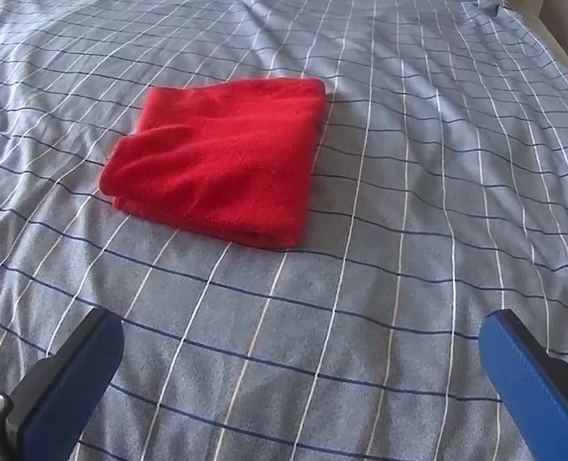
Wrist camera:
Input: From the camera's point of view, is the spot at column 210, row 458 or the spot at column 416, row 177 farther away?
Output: The spot at column 416, row 177.
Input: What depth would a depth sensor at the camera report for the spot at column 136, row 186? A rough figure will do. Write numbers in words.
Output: Thirty-four centimetres.
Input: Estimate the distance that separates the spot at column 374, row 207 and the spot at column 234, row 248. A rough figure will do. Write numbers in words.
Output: Fourteen centimetres.
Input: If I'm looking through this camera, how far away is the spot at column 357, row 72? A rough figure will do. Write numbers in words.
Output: Fifty-seven centimetres.
